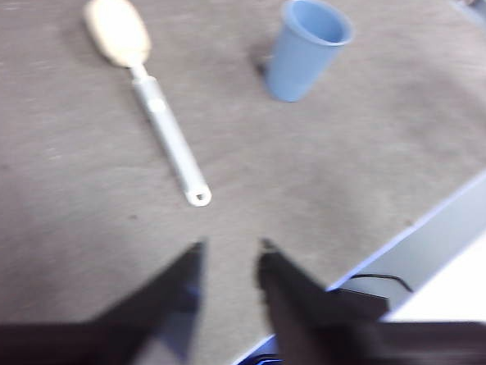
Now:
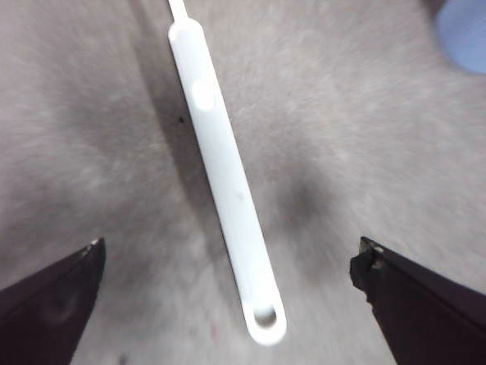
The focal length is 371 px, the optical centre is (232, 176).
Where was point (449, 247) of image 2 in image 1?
[283, 171]
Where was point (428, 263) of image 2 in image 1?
[274, 177]
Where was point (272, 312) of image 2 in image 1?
[203, 195]
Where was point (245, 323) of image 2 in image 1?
[190, 202]
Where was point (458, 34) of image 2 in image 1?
[274, 83]
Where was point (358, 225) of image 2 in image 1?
[239, 162]
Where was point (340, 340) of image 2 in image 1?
[236, 208]
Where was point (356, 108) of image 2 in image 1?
[232, 115]
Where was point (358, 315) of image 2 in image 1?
[244, 198]
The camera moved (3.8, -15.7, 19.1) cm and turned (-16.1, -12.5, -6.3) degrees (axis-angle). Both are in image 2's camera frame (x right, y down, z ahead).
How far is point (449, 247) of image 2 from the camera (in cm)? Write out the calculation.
Match in image 1: (283, 171)
Lens distortion: small
Without the rotation = (283, 171) rotated by (16.1, 12.5, 6.3) degrees = (381, 71)
Shift in y = 71 − 247 = -176 px
Pixels from centre = 71 − 176 = -105 px
Depth = (focal length × move down − pixels from centre × move ahead) / shift = (371 × (-15.7) − (-105) × 19.1) / (-176) = (-5824.7 − (-2005.5)) / (-176) = -3819.2 / (-176) = 21.7 cm
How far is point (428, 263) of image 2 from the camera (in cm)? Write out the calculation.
Match in image 1: (274, 177)
Lens distortion: small
Without the rotation = (274, 177) rotated by (16.1, 12.5, 6.3) degrees = (369, 77)
Shift in y = 77 − 263 = -186 px
Pixels from centre = 77 − 176 = -99 px
Depth = (focal length × move down − pixels from centre × move ahead) / shift = (371 × (-15.7) − (-99) × 19.1) / (-186) = (-5824.7 − (-1890.9)) / (-186) = -3933.8 / (-186) = 21.1 cm
